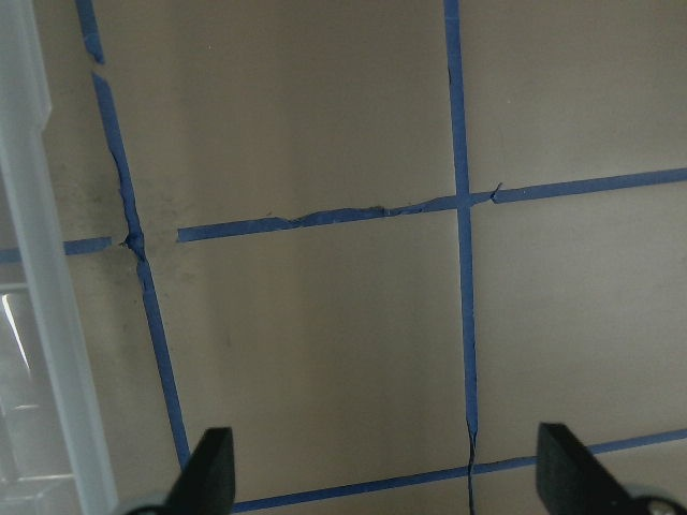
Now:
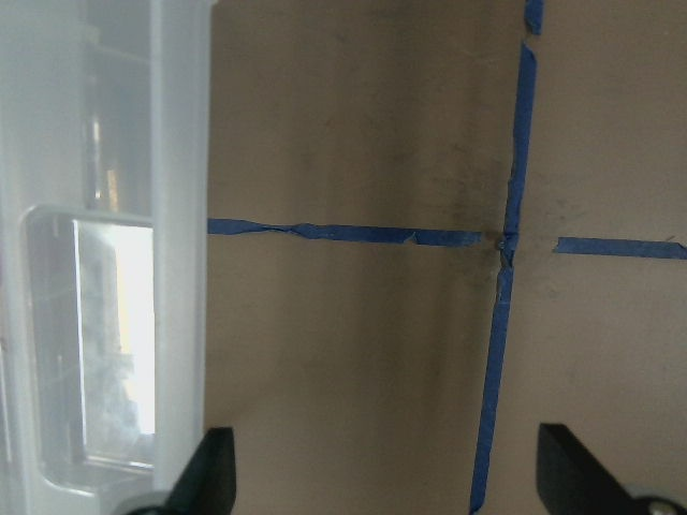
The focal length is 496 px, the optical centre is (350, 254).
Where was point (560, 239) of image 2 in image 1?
[179, 231]
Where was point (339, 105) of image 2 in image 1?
out of view
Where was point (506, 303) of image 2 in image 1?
[151, 292]
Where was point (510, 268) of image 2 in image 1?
[145, 262]
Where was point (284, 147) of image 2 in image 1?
out of view
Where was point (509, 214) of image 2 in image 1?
[129, 217]
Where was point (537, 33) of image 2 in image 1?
[102, 62]
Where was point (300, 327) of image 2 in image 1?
out of view
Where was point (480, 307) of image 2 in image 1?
[131, 299]
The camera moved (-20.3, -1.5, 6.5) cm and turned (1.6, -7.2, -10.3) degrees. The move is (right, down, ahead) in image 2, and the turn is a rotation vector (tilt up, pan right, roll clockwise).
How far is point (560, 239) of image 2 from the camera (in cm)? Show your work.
Match in image 1: (179, 231)
Lens distortion: small
With the camera's turn undone = (179, 231) rotated by (-1.6, 7.2, 10.3) degrees = (251, 222)
Disparity in x = 251 − 560 = -309 px
Pixels from centre = 251 − 350 = -99 px
Depth = (focal length × move right − pixels from centre × move ahead) / disparity = (496 × (-20.3) − (-99) × 6.5) / (-309) = (-10068.8 − (-643.5)) / (-309) = -9425.3 / (-309) = 30.5 cm
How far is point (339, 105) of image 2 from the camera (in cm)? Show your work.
Match in image 1: out of view, so can't triangulate
Depth ≈ 29.5 cm
